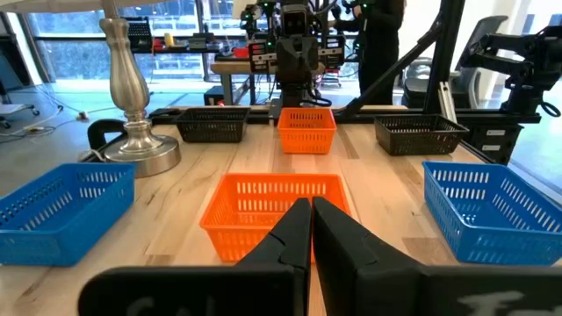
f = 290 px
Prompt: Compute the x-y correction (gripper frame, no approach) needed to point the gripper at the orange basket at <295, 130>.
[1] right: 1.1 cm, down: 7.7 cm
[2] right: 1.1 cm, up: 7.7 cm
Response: 1

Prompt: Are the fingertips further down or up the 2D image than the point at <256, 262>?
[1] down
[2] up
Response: 2

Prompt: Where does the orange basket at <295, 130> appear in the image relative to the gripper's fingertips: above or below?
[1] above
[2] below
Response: 1

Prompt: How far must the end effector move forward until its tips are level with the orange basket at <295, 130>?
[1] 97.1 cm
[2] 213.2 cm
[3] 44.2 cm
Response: 3

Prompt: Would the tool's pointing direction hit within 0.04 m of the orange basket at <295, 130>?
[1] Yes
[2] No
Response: 2

